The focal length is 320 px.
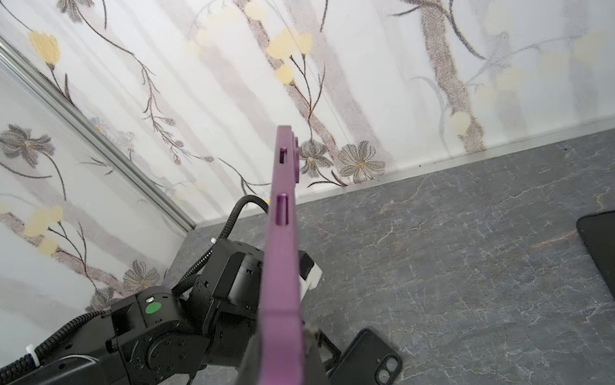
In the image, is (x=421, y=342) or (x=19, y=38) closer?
(x=421, y=342)

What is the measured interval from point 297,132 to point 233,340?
441 millimetres

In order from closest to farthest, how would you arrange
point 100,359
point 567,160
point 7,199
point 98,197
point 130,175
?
point 100,359, point 567,160, point 7,199, point 98,197, point 130,175

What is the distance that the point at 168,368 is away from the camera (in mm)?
305

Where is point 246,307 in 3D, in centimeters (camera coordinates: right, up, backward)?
(-6.8, -11.9, -35.8)

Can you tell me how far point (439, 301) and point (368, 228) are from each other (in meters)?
0.182

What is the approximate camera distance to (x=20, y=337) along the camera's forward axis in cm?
62.5

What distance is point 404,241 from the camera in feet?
1.848

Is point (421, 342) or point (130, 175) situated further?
point (130, 175)

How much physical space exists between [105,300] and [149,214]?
0.242m

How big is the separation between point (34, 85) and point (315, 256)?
75.1 centimetres

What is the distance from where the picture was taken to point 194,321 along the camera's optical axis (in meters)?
0.334

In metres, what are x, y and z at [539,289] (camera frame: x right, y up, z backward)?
(0.283, -0.111, -0.426)

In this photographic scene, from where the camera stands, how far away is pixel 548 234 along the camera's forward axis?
0.460 m

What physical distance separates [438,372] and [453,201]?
255 mm

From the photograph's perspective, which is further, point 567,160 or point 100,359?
point 567,160

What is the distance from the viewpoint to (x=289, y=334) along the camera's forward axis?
0.076 meters

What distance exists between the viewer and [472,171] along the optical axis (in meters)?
0.584

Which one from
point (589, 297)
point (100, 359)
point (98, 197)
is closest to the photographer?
point (100, 359)

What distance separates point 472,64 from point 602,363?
1.310ft

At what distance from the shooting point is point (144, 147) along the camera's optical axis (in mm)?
818

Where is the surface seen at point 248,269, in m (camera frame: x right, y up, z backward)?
(-0.066, -0.079, -0.355)

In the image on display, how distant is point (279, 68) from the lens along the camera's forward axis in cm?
60.2
